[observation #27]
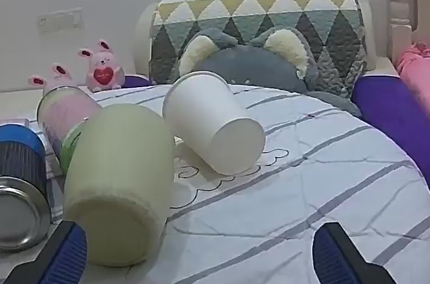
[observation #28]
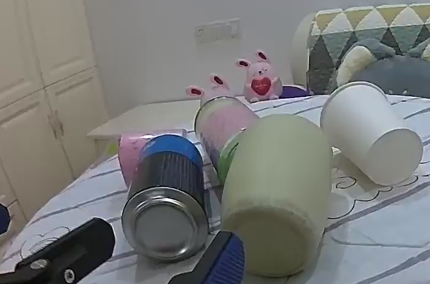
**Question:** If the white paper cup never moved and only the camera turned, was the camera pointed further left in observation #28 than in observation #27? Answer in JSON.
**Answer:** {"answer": "yes"}

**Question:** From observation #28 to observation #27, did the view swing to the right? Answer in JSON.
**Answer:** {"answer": "yes"}

